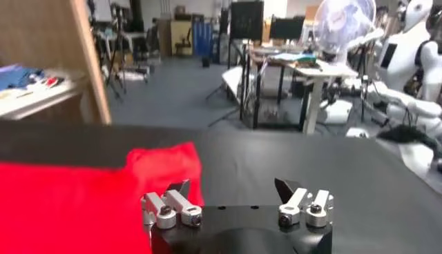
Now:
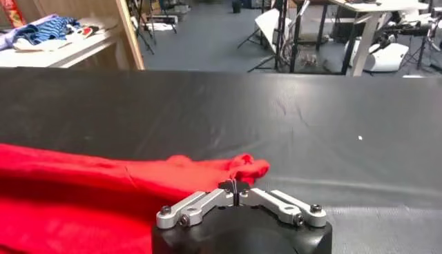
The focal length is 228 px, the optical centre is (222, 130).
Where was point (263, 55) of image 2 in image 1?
[230, 106]
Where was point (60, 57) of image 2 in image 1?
[16, 107]
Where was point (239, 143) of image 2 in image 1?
hidden
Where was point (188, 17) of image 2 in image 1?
[160, 69]
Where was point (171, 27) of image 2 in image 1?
[142, 77]
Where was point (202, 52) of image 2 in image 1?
[171, 101]
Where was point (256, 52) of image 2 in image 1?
[223, 103]
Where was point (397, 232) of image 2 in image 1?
out of view
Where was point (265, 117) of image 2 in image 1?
[217, 173]
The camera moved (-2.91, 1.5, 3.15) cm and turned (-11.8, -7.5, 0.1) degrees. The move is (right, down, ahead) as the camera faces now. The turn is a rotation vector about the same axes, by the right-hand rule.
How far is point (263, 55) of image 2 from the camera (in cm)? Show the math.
Same point in image 1: (230, 106)
Lens distortion: small
Corrected for the turn = (230, 106) rotated by (11.8, 7.5, -0.1) degrees = (261, 56)
Shift in x = 261 - 263 = -2 px, too small to triangulate
Estimated depth ~ 298.1 cm
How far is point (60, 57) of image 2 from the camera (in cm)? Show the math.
Same point in image 1: (16, 107)
Lens distortion: small
Corrected for the turn = (16, 107) rotated by (11.8, 7.5, -0.1) degrees = (58, 63)
Shift in y = 63 - 57 = 6 px, too small to triangulate
Estimated depth ~ 82.2 cm
